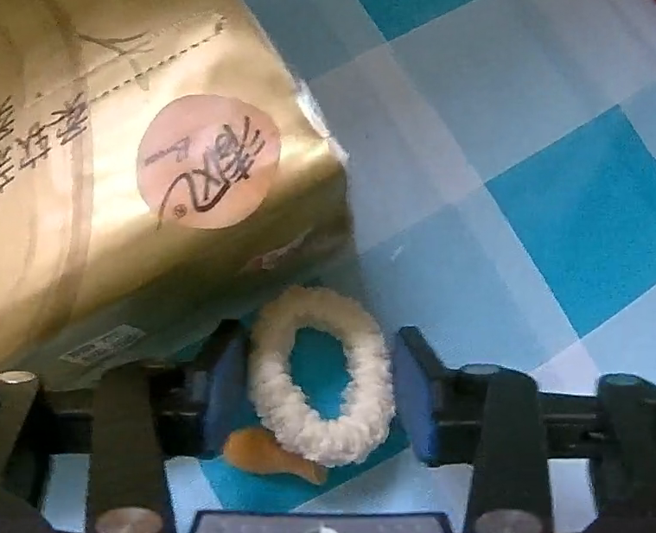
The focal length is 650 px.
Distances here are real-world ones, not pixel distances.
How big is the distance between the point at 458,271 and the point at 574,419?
0.277 ft

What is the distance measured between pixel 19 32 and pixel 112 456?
10.5 centimetres

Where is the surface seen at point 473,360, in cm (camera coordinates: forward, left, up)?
(17.3, -4.0, -2.6)

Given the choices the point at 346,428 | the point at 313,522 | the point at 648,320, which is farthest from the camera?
the point at 648,320

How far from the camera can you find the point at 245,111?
126 mm

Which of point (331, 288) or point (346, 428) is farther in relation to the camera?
point (331, 288)

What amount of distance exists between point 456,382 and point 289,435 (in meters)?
0.05

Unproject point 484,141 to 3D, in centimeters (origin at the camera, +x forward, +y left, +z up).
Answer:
(18.6, -4.7, 3.7)

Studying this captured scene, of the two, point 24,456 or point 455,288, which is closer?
point 24,456

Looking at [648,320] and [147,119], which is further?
[648,320]

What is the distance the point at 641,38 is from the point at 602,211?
6.6cm

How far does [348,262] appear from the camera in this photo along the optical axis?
180mm

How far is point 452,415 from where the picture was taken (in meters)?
0.10

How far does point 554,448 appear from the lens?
0.10 meters

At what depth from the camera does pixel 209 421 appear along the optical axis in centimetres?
10.7

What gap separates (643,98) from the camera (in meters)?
0.19

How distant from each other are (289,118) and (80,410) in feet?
0.22

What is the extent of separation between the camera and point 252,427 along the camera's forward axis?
160 millimetres

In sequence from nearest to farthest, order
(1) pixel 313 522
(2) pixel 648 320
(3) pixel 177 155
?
(1) pixel 313 522, (3) pixel 177 155, (2) pixel 648 320

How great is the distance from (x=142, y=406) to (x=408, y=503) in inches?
3.85

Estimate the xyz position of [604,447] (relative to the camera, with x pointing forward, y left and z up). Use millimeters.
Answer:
(89, -42, -28)

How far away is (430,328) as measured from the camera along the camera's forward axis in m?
0.17

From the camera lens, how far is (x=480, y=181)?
0.18 meters
